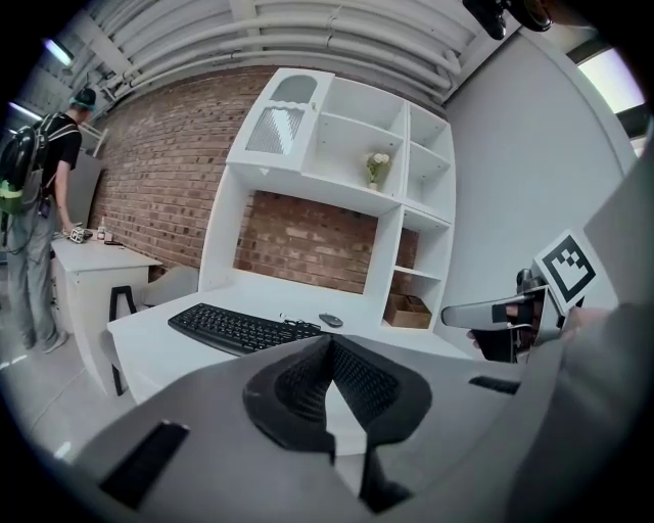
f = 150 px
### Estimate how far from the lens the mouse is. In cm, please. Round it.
Around 53 cm

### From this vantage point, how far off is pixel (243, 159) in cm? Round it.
Around 48 cm

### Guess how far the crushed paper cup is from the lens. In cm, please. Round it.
Can't see any crushed paper cup

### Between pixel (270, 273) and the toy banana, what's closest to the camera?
No toy banana in this image

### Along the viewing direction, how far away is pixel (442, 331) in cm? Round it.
Around 82 cm

